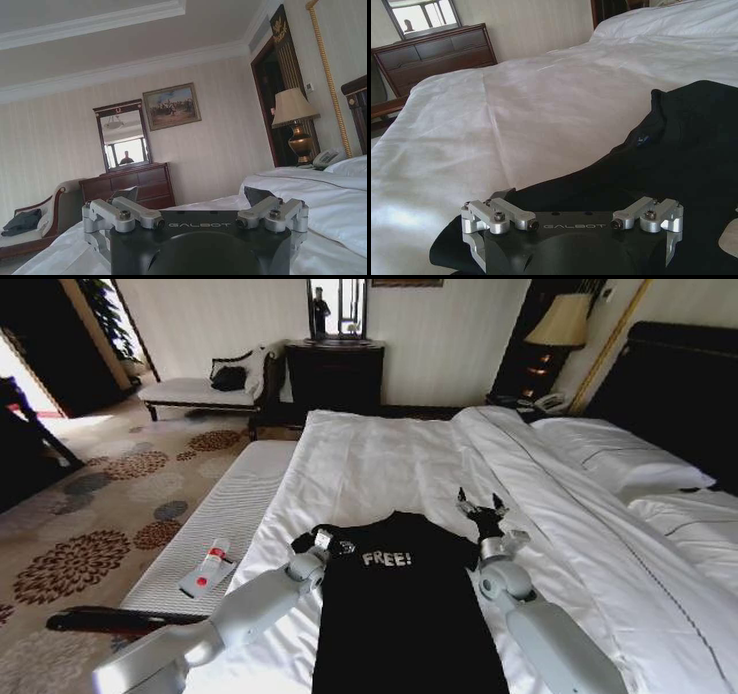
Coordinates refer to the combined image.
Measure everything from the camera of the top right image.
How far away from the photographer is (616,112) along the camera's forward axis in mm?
397

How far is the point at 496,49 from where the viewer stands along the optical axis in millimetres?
3017

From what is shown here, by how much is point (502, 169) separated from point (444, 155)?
0.144 meters

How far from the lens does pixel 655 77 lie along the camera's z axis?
0.525 metres

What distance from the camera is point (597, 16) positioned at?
10.510 feet

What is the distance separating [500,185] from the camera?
10.55 inches

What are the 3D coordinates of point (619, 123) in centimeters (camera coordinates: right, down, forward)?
(10.3, -2.8, 36.4)

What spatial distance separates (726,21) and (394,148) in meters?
1.037

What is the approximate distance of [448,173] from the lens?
32.1 cm

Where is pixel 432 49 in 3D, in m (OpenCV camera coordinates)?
(-1.297, -0.964, 2.364)

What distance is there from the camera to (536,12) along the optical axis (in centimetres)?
301.0

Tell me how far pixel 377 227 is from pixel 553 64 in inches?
28.92

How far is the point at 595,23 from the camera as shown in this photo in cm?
325.2

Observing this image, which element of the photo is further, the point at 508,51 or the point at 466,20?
the point at 508,51

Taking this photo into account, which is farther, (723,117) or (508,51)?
(508,51)

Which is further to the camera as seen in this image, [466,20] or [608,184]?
[466,20]

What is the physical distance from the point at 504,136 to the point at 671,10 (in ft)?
3.383
